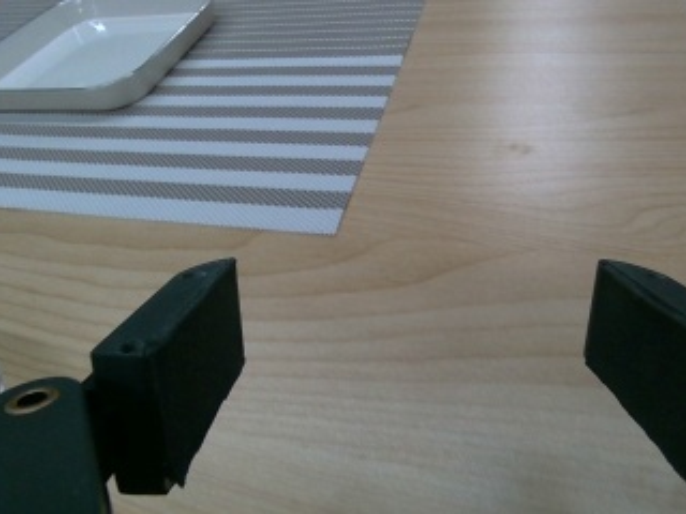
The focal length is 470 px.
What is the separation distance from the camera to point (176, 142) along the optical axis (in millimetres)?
264

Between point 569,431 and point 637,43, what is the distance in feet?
0.76

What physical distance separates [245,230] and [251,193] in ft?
0.08

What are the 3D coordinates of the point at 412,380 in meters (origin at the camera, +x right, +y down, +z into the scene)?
(0.022, 0.039, 0.147)

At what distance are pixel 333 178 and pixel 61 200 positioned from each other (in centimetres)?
14.2

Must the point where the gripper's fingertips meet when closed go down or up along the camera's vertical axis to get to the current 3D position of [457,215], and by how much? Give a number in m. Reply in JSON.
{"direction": "up", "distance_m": 0.024}

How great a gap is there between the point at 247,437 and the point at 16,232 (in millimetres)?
171

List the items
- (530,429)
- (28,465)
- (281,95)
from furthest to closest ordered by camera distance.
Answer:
1. (281,95)
2. (530,429)
3. (28,465)

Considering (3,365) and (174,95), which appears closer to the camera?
(3,365)

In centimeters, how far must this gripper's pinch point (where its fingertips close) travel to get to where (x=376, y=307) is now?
5.8

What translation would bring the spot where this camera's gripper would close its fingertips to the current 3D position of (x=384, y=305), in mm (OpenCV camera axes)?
(-2, 11, 57)

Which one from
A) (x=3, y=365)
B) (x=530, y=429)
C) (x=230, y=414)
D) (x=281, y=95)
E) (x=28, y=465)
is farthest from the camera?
(x=281, y=95)

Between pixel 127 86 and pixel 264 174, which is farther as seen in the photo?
pixel 127 86

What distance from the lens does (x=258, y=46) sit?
32.7 centimetres

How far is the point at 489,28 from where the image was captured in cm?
28.8

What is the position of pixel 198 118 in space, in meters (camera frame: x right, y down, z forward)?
(-0.083, -0.080, 0.276)

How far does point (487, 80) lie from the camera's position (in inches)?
9.85

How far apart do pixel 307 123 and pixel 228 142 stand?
4.4 cm

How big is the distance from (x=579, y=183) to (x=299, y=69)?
0.613 ft

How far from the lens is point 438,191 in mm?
200

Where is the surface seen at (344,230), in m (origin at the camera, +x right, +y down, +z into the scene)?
(0.001, -0.011, 0.196)

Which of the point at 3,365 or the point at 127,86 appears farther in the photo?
the point at 127,86

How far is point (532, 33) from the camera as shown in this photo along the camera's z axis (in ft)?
0.90

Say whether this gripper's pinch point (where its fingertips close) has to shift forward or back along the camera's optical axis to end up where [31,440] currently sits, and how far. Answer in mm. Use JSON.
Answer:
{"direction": "back", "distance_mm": 55}

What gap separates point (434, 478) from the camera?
12.8 cm

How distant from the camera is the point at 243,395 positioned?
156 mm

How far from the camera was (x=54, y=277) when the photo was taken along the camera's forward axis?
0.691ft
